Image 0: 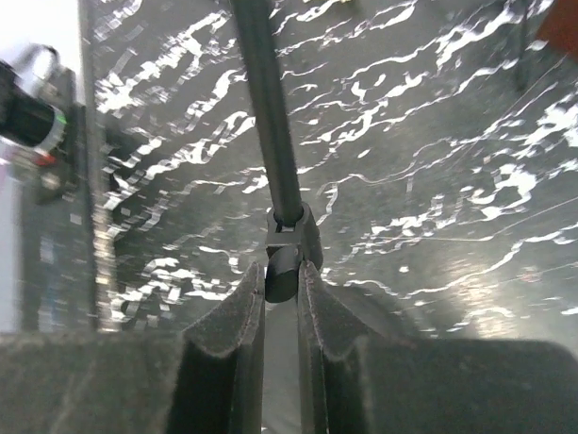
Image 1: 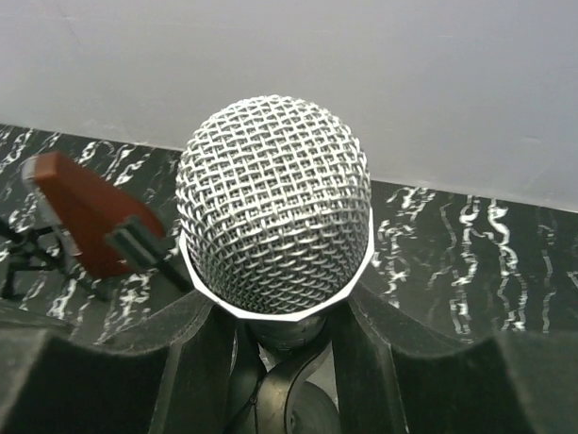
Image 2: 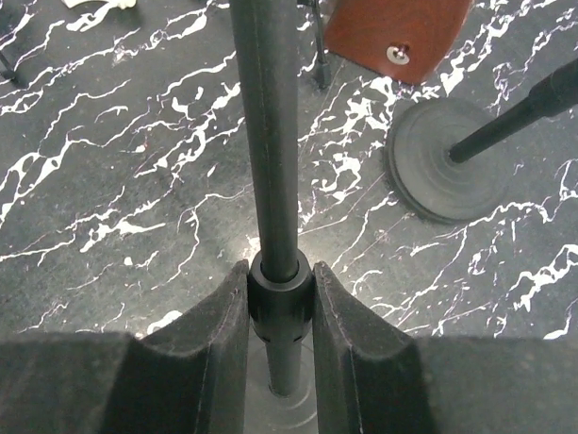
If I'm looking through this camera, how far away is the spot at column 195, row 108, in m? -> 0.311
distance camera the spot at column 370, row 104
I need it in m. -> 0.333
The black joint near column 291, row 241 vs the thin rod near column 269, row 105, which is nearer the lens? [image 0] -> thin rod
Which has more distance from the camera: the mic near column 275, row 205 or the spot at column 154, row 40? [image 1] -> spot at column 154, row 40
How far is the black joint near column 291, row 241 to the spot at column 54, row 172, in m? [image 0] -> 0.458
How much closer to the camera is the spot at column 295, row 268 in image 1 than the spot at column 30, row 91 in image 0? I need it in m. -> 0.451
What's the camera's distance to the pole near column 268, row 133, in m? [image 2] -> 0.081
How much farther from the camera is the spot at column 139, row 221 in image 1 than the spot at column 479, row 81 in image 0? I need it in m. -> 0.052
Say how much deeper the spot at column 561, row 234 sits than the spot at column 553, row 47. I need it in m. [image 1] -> 0.144
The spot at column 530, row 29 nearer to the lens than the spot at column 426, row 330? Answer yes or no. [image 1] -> no
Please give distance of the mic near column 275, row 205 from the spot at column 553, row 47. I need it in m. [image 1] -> 0.423
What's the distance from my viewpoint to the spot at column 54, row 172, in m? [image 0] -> 0.475
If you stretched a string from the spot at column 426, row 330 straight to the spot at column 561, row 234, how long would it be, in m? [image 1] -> 0.553
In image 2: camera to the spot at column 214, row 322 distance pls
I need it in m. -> 0.085
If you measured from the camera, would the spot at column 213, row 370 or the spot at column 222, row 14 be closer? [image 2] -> spot at column 213, row 370
